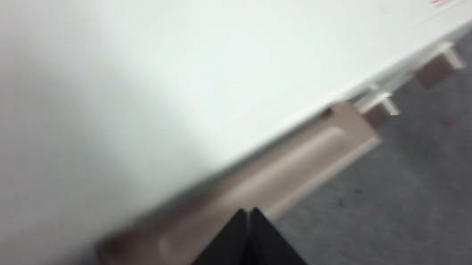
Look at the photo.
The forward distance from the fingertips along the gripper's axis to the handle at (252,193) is 1.7 inches.
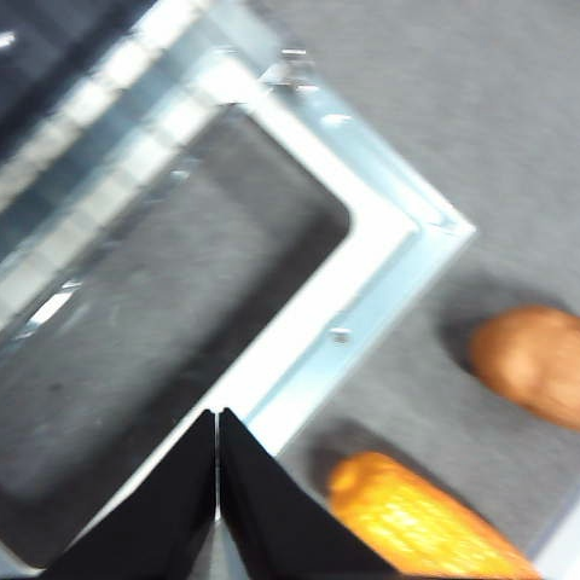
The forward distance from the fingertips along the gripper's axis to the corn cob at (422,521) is 4.1 inches.
